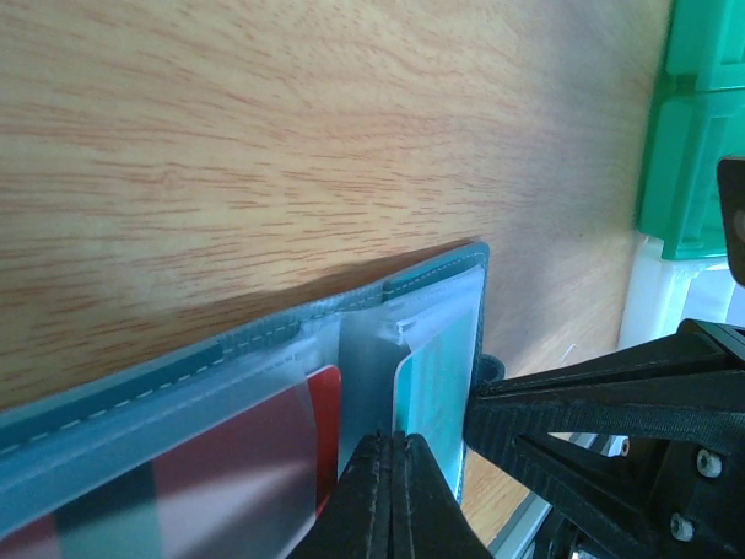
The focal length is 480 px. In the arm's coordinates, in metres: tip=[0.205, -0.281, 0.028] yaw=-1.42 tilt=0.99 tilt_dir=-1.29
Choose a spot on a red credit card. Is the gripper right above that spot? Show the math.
Red credit card: at (320, 412)
Where the gripper would land: (316, 427)
Gap right in the picture ≈ -0.010 m
Gap up in the picture ≈ 0.015 m
Picture right, in the arm's axes = (cos(yaw), sin(yaw)) = (cos(-1.42), sin(-1.42)) = (0.150, -0.989)
Picture up, in the arm's axes = (-sin(yaw), cos(yaw)) = (0.989, 0.150)
Move = gap right · picture right + gap up · picture up = -0.010 · (0.150, -0.989) + 0.015 · (0.989, 0.150) = (0.013, 0.012) m
Target = tip + move = (0.205, -0.281) + (0.013, 0.012) = (0.218, -0.269) m
Length of the move = √(0.013² + 0.012²) = 0.018 m
Lined up (within 0.02 m)? 0.018 < 0.02, so yes
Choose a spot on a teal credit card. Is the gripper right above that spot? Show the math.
Teal credit card: at (440, 369)
Where the gripper would land: (316, 427)
Gap right in the picture ≈ 0.026 m
Gap up in the picture ≈ 0.008 m
Picture right, in the arm's axes = (cos(yaw), sin(yaw)) = (cos(-1.42), sin(-1.42)) = (0.150, -0.989)
Picture up, in the arm's axes = (-sin(yaw), cos(yaw)) = (0.989, 0.150)
Move = gap right · picture right + gap up · picture up = 0.026 · (0.150, -0.989) + 0.008 · (0.989, 0.150) = (0.012, -0.025) m
Target = tip + move = (0.205, -0.281) + (0.012, -0.025) = (0.217, -0.306) m
Length of the move = √(0.012² + (-0.025)²) = 0.028 m
Lined up (within 0.02 m)? 0.028 ≥ 0.02, so no
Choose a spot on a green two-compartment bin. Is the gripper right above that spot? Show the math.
Green two-compartment bin: at (718, 123)
Where the gripper would land: (316, 427)
Gap right in the picture ≈ 0.334 m
Gap up in the picture ≈ 0.063 m
Picture right, in the arm's axes = (cos(yaw), sin(yaw)) = (cos(-1.42), sin(-1.42)) = (0.150, -0.989)
Picture up, in the arm's axes = (-sin(yaw), cos(yaw)) = (0.989, 0.150)
Move = gap right · picture right + gap up · picture up = 0.334 · (0.150, -0.989) + 0.063 · (0.989, 0.150) = (0.112, -0.321) m
Target = tip + move = (0.205, -0.281) + (0.112, -0.321) = (0.317, -0.602) m
Length of the move = √(0.112² + (-0.321)²) = 0.340 m
Lined up (within 0.02 m)? 0.340 ≥ 0.02, so no
